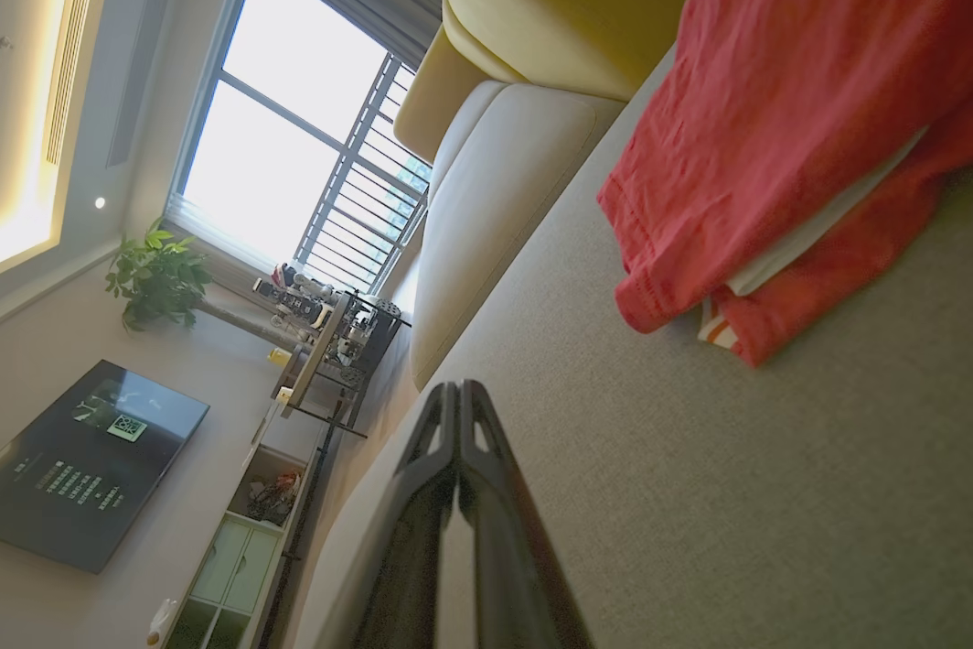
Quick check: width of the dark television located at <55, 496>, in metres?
0.768 metres.

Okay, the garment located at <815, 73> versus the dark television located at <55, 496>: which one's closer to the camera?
The garment.

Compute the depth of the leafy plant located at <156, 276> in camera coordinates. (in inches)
129.6 inches.

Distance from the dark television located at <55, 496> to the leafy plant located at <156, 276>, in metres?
1.685 metres.

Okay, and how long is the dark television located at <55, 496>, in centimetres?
115.1 centimetres.

